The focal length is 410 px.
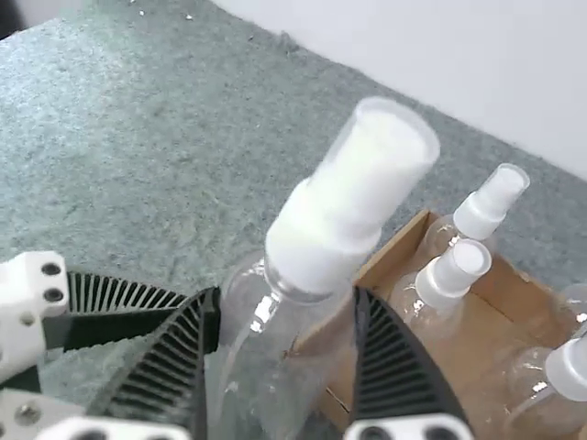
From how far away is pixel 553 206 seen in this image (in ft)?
1.397

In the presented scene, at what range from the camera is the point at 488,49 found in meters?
0.437

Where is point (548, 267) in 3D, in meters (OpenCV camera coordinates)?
(0.226, 0.043, 0.380)

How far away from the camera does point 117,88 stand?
1.655ft

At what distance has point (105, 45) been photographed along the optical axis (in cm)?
56.4

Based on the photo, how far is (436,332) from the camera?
234 millimetres

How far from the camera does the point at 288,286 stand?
0.358 ft

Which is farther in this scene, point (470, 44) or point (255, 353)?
point (470, 44)

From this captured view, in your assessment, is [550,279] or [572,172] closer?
[550,279]

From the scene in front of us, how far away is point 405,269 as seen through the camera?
0.357 m

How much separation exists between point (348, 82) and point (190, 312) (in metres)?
0.480

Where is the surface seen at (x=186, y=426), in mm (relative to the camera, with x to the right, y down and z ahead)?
(-22, 39, 79)

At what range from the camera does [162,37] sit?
58.3 centimetres

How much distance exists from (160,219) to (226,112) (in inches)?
6.66

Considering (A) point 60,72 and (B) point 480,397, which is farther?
(A) point 60,72

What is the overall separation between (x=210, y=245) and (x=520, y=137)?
0.364 m

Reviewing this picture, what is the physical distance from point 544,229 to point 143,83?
480 mm

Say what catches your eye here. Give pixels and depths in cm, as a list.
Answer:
- box (500, 297): 33.2 cm
